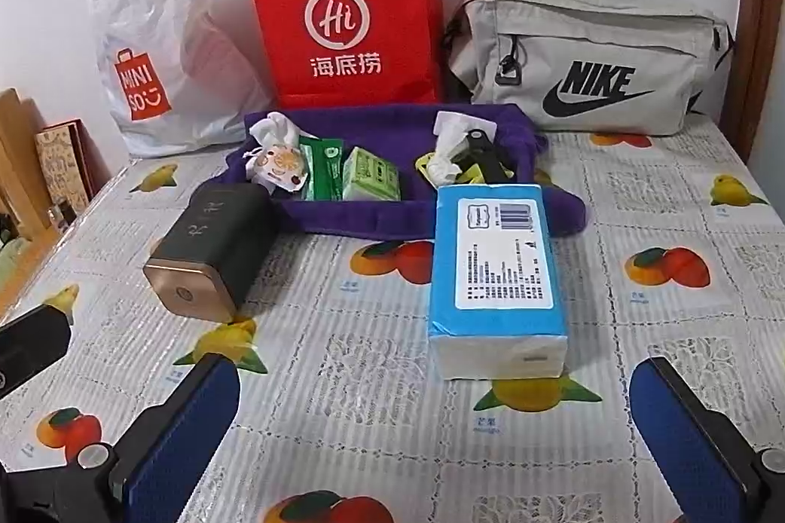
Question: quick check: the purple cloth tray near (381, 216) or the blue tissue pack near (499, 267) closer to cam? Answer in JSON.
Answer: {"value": "blue tissue pack"}

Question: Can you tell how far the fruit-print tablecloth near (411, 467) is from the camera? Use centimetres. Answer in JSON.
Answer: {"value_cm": 26.7}

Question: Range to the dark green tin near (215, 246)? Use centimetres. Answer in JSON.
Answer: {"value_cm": 35.2}

